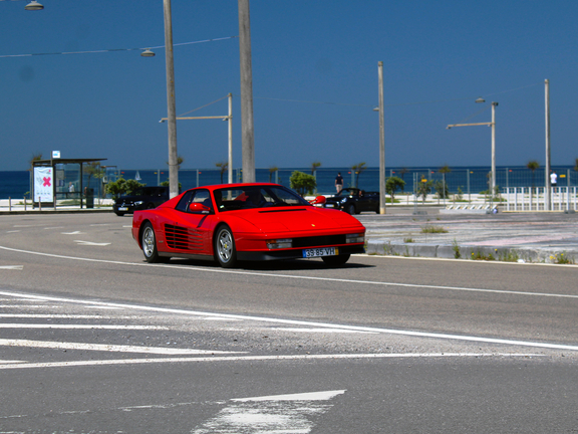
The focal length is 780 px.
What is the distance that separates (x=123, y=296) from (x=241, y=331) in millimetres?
2810

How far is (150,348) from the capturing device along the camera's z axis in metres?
6.43

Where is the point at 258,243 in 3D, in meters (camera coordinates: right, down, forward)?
(-0.47, 0.41, 11.92)

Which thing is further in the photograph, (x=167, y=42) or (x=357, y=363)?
(x=167, y=42)

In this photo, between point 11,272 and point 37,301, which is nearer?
point 37,301

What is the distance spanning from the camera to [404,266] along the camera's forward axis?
41.7ft

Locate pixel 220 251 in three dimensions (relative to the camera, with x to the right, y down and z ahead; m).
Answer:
(-1.12, 0.57, 12.68)

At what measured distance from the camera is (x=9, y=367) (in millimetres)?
5773

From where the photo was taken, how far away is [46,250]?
1687 centimetres

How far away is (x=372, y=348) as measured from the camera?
20.9 ft

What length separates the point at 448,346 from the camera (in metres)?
6.41

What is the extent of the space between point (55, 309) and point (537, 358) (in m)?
5.08

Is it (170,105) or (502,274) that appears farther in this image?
(170,105)

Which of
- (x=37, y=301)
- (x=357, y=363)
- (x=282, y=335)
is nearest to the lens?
(x=357, y=363)

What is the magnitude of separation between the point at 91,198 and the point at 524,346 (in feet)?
139

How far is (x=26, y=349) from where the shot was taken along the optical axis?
6406 millimetres

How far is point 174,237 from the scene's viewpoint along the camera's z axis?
13589 mm

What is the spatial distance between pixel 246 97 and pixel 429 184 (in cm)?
3918

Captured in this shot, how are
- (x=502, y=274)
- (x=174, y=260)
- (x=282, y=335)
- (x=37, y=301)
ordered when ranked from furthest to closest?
(x=174, y=260) > (x=502, y=274) > (x=37, y=301) > (x=282, y=335)

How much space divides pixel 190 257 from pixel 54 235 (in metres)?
10.4

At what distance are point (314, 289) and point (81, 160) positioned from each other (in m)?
37.8

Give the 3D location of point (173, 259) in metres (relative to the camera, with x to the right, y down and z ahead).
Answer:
(-2.24, 0.82, 14.98)

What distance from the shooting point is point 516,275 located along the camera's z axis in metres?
11.2
